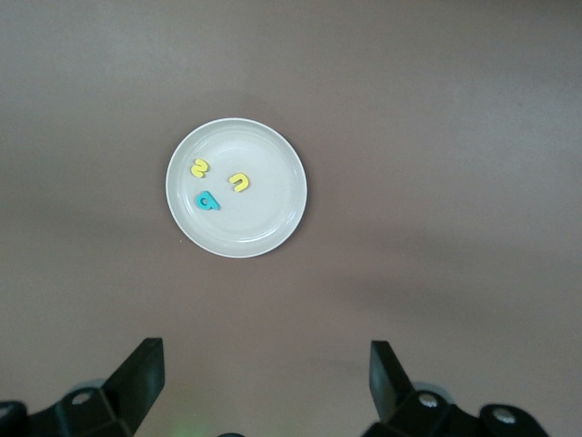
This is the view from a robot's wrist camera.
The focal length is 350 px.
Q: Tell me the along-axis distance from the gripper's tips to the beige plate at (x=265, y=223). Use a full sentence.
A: The axial distance from the jaws to the beige plate at (x=265, y=223) is 369 millimeters.
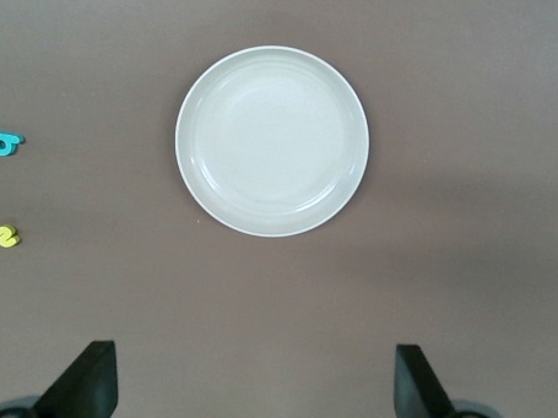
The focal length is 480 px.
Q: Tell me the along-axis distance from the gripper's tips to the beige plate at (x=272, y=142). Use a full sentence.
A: The axial distance from the jaws to the beige plate at (x=272, y=142) is 354 millimeters.
